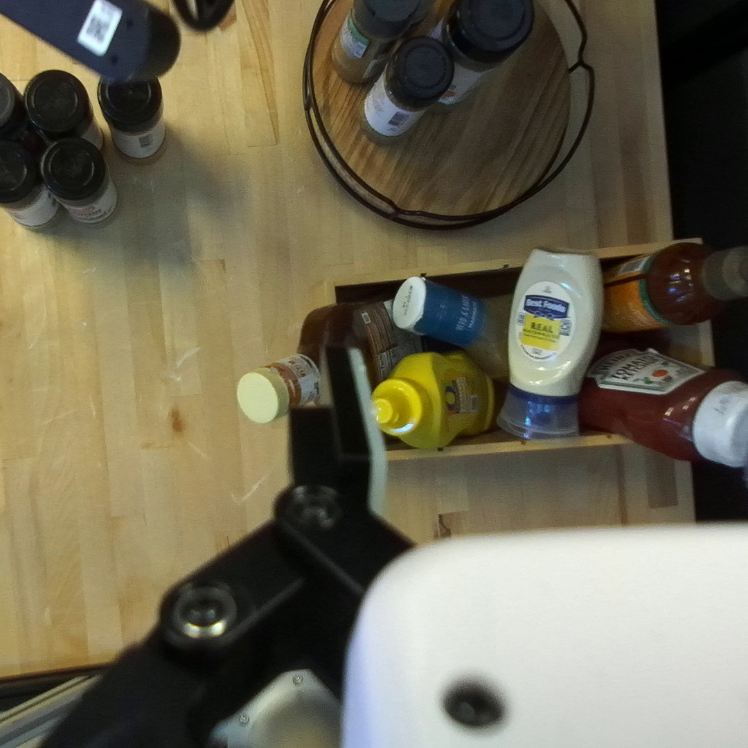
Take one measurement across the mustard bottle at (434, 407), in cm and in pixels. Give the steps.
Real size ≈ 7.1 cm
Edges: (423, 352), (443, 446)
Size in pixels = √((443 - 423)² + (446 - 352)²) = 96 px
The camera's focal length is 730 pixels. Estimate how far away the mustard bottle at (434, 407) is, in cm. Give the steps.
Depth = focal length · real size / size in pixels = 730 · 7.1 / 96 = 54.0 cm
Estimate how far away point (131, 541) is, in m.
0.615
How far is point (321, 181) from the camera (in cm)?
63.2
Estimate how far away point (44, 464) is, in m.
0.607
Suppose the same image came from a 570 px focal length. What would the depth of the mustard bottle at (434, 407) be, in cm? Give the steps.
Depth = focal length · real size / size in pixels = 570 · 7.1 / 96 = 42.2 cm
